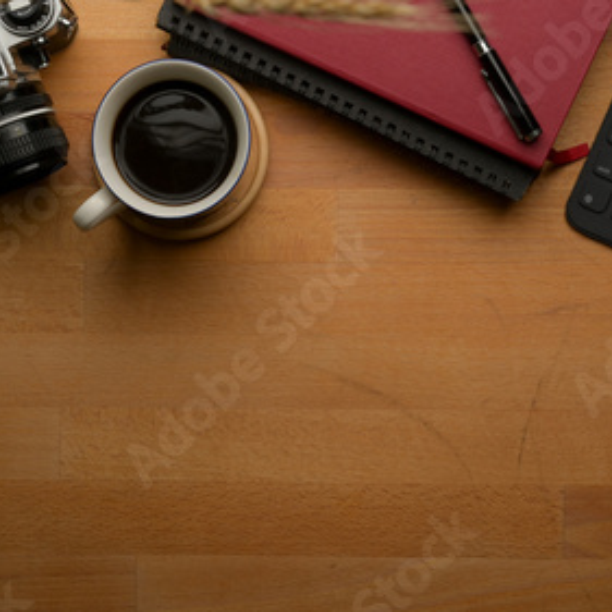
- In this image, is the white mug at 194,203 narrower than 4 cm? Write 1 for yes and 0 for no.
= 0
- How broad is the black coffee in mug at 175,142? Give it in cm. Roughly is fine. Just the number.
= 6
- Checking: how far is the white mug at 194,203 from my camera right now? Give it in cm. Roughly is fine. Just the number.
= 65
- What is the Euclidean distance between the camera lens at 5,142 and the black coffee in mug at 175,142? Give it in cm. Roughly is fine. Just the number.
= 8
